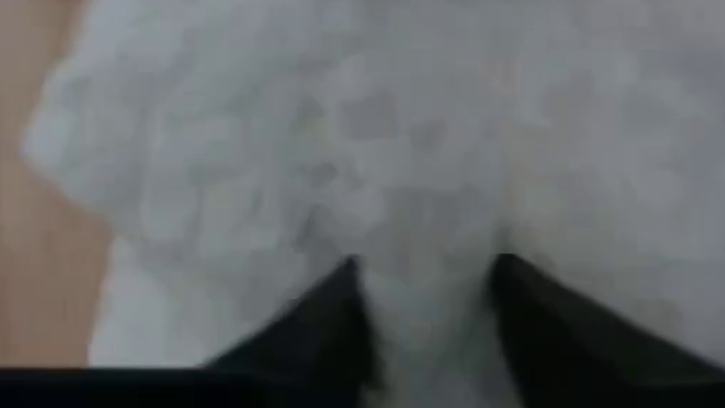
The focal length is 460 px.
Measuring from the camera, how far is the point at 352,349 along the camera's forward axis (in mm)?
82

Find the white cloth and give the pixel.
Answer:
[422, 242]

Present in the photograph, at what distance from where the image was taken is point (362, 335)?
0.321ft

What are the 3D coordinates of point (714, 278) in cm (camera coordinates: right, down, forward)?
(9.0, 1.9, 11.2)

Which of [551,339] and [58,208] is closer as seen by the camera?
[551,339]

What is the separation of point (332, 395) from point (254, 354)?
1.4cm

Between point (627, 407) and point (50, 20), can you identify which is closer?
point (627, 407)

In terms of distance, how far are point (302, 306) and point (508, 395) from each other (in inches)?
2.71

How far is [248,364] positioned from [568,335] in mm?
47

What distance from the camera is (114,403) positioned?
0.04m

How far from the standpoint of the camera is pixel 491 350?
120mm

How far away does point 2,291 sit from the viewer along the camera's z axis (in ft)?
0.58

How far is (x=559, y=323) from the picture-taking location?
2.81 inches

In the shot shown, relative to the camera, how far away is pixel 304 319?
0.241ft

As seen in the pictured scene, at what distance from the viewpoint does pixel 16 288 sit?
0.18 m

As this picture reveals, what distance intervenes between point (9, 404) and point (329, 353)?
36 millimetres

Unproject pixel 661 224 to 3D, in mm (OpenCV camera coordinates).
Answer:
(78, 5, 115)

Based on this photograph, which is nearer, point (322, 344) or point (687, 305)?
point (322, 344)
